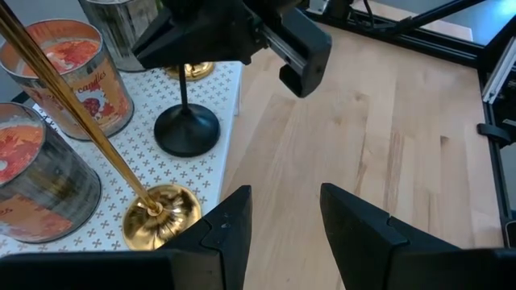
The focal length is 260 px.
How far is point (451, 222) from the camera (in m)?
0.41
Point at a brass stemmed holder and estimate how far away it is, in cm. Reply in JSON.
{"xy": [161, 213], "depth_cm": 21.5}
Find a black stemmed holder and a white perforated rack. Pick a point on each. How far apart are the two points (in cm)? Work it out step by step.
Black stemmed holder: pixel (187, 128), depth ≈ 26.0 cm
White perforated rack: pixel (218, 91), depth ≈ 32.2 cm
Difference across the image ≈ 5.4 cm
Depth difference = 32.2 - 26.0 = 6.2 cm
Distance = √(difference across the image² + depth difference²) = √(5.4² + 6.2²) = 8.2 cm
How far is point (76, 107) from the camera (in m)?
0.10
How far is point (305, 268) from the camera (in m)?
0.35
